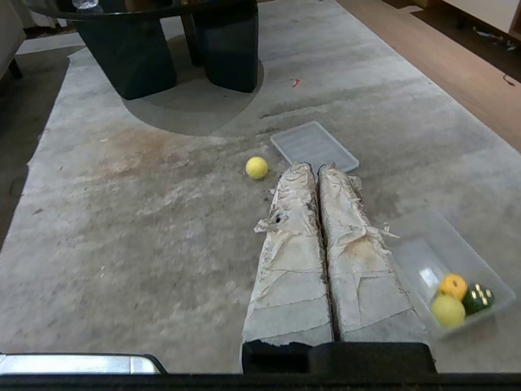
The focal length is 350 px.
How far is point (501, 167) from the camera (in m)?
1.036
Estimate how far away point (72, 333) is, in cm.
76.1
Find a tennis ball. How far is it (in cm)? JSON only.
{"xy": [255, 166], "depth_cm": 101.7}
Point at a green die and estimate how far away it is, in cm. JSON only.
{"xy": [477, 300], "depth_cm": 70.4}
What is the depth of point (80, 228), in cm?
96.7
